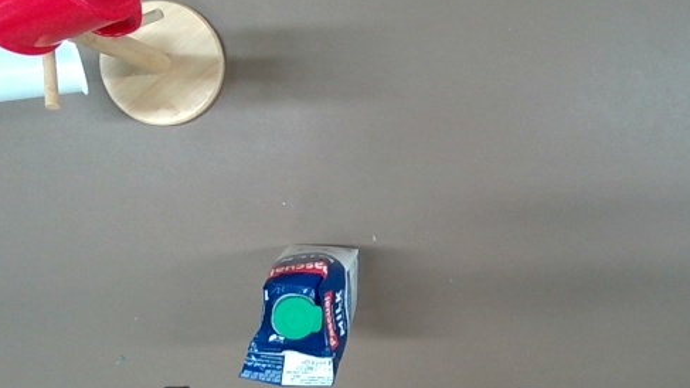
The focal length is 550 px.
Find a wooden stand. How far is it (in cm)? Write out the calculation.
Position in the image: (174, 95)
Edge pixels: (129, 114), (204, 20)
Size in pixels = sqrt((204 - 129)^2 + (114 - 20)^2) = 120 px
Actual size: about 12.3 cm
Depth = focal length * actual size / size in pixels = 550 * 12.3 / 120 = 56.4 cm
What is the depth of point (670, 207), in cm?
58.7
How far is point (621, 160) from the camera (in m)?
0.581
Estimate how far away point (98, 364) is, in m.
0.603
